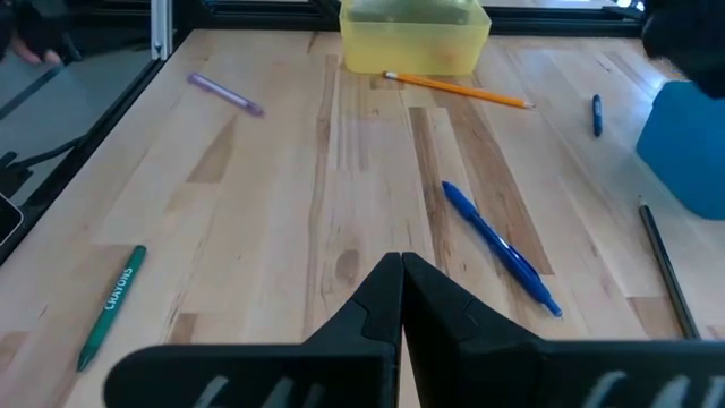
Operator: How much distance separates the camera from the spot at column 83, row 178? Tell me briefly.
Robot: It's roughly 32.4cm from the lens.
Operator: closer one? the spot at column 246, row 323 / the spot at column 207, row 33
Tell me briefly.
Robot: The spot at column 246, row 323, by the look of it.
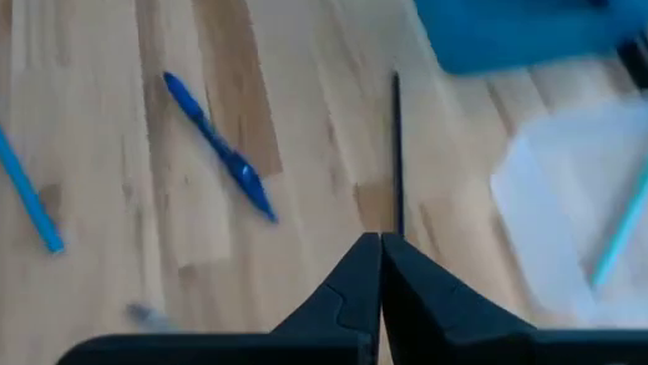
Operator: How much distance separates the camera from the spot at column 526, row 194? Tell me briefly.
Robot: It's roughly 28.7cm from the lens.
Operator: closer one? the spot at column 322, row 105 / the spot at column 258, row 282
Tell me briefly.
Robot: The spot at column 258, row 282, by the look of it.
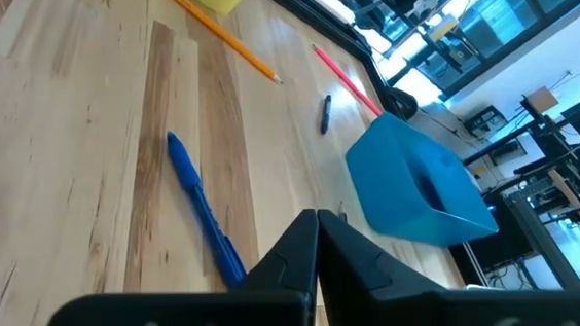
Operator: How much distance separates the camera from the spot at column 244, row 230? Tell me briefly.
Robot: It's roughly 23.3cm from the lens.
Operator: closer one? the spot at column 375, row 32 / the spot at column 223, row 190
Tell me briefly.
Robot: The spot at column 223, row 190, by the look of it.
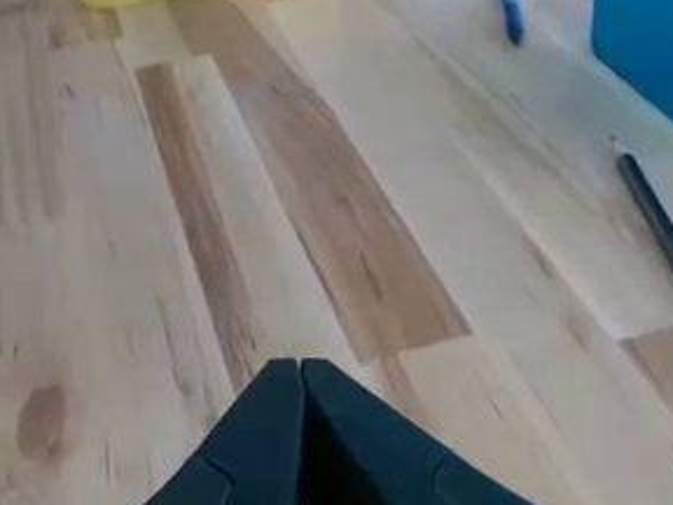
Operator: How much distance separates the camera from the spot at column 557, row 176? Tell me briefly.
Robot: It's roughly 34.1cm from the lens.
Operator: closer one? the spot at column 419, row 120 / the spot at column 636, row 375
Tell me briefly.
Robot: The spot at column 636, row 375, by the look of it.
